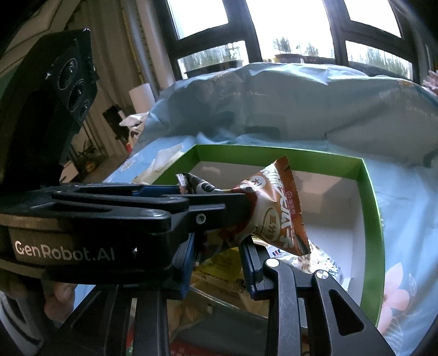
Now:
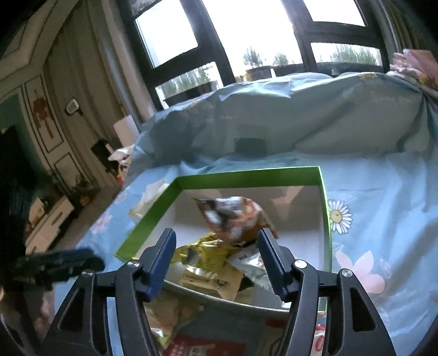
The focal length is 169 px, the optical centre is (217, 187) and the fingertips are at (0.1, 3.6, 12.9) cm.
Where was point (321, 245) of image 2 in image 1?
[357, 249]
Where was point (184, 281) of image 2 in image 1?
[195, 276]
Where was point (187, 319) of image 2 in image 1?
[191, 321]
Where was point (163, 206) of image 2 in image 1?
[174, 177]
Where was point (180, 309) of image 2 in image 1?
[183, 308]
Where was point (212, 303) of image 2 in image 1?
[221, 307]
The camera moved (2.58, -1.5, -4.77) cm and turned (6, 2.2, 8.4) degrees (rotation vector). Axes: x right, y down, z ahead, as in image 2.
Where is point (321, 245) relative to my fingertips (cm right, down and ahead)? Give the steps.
Same point in image 1: (357, 249)
Lens distortion: too large to triangulate
Estimated depth ≈ 17.6 cm
Right of the camera ≈ 13.2 cm
Down from the camera ≈ 7.4 cm
From the fingertips = (right, down, depth) - fingertips = (13.2, 7.4, 17.6) - (0.1, 3.6, 12.9) = (13.1, 3.8, 4.7) cm
Is that point where the fingertips would close? no
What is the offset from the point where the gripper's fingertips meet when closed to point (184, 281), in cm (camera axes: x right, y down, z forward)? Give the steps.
Same point in image 1: (195, 276)
Lens distortion: too large to triangulate
Estimated depth ≈ 18.2 cm
Right of the camera ≈ -4.1 cm
Down from the camera ≈ 11.5 cm
From the fingertips = (right, down, depth) - fingertips = (-4.1, 11.5, 18.2) - (0.1, 3.6, 12.9) = (-4.2, 7.9, 5.3) cm
Is that point where the fingertips would close? no
